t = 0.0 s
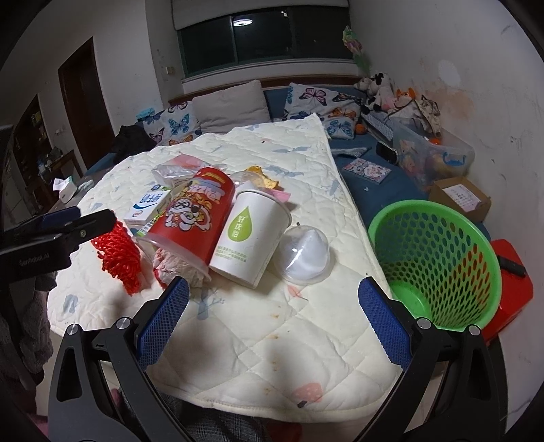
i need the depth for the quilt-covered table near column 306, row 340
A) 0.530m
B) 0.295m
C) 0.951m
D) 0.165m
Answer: D) 0.165m
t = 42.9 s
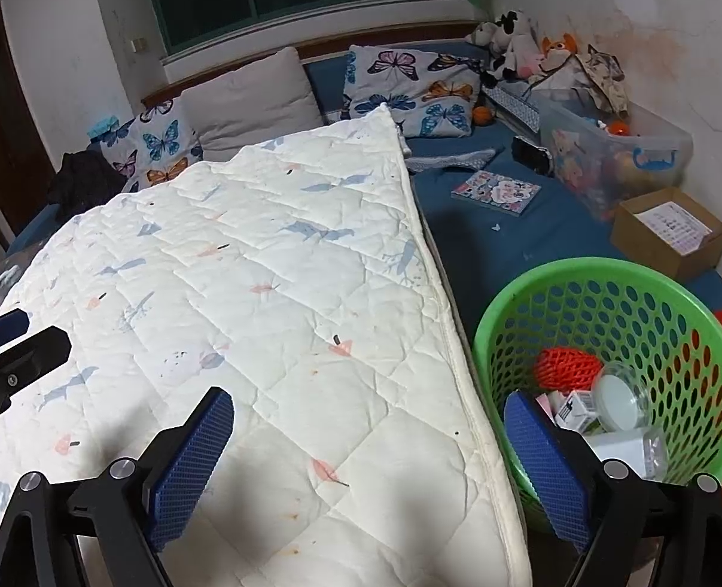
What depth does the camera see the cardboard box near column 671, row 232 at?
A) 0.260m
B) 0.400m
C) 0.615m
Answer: C) 0.615m
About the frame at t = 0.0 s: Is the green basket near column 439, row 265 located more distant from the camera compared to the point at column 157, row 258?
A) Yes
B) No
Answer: A) Yes
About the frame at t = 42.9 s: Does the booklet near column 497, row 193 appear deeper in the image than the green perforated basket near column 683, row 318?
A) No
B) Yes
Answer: B) Yes
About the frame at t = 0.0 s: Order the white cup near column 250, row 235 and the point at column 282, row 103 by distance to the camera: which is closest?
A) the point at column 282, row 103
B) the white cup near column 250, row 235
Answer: B) the white cup near column 250, row 235
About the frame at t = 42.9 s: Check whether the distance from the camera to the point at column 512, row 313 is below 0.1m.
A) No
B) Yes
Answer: A) No
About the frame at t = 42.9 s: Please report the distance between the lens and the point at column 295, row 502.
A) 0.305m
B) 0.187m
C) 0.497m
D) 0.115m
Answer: B) 0.187m
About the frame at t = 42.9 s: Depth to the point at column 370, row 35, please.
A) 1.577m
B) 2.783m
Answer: A) 1.577m
